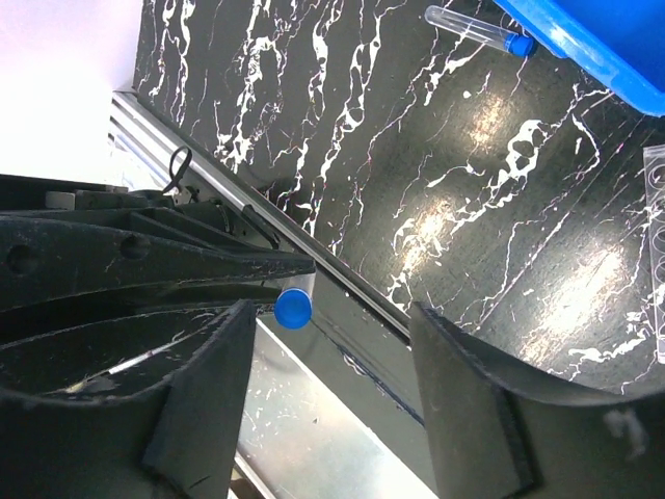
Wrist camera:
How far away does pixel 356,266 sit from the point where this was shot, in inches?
17in
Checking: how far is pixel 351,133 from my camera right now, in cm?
39cm
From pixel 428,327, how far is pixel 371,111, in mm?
300mm
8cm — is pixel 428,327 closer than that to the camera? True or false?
false
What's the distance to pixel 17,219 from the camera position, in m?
0.10m
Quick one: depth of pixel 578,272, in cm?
30cm
